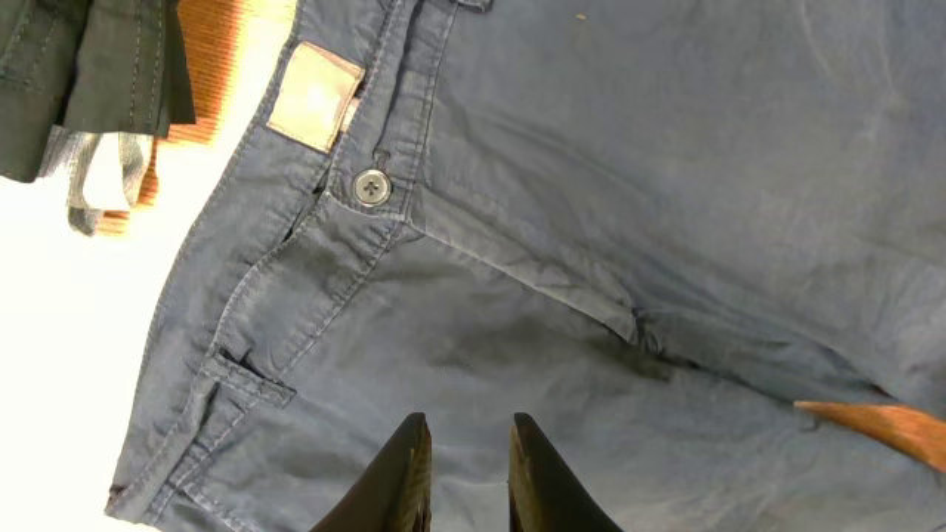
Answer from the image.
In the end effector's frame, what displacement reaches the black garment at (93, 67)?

left: 13.4 cm / up: 6.2 cm / forward: 11.1 cm

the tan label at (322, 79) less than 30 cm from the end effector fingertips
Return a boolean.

true

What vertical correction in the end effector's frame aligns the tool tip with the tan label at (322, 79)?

up: 5.3 cm

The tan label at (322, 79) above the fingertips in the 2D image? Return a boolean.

true

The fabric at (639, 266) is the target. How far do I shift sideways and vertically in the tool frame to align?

right: 9.2 cm / down: 4.4 cm

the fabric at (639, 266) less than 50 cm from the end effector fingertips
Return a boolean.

true

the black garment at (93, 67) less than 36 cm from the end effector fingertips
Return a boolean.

true

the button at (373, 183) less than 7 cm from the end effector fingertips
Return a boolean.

false

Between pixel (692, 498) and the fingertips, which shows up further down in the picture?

pixel (692, 498)

